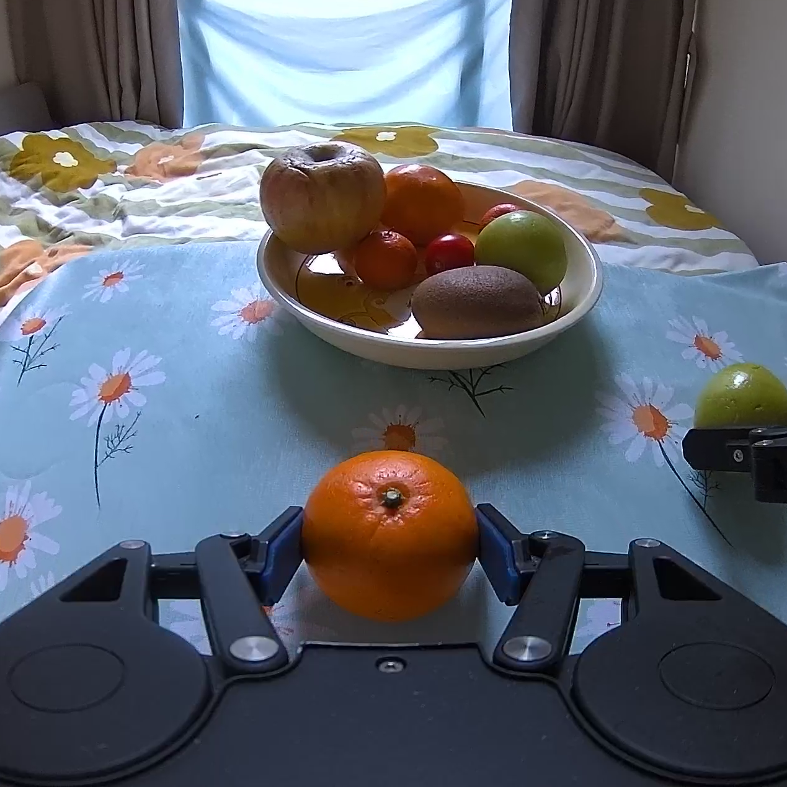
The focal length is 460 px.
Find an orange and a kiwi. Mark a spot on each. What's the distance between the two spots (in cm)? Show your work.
Orange: pixel (389, 534), depth ≈ 12.0 cm
Kiwi: pixel (477, 302), depth ≈ 21.0 cm
Difference in the image plane ≈ 9.3 cm
Depth difference = 21.0 − 12.0 = 9.0 cm
Total distance = √(difference in the image plane² + depth difference²) = √(9.3² + 9.0²) = 12.9 cm
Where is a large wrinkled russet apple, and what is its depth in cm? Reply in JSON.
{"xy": [322, 195], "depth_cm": 21.6}
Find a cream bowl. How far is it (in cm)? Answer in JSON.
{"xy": [581, 278], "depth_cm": 24.5}
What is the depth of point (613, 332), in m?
0.256
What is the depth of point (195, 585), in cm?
9.4
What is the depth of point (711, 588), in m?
0.071
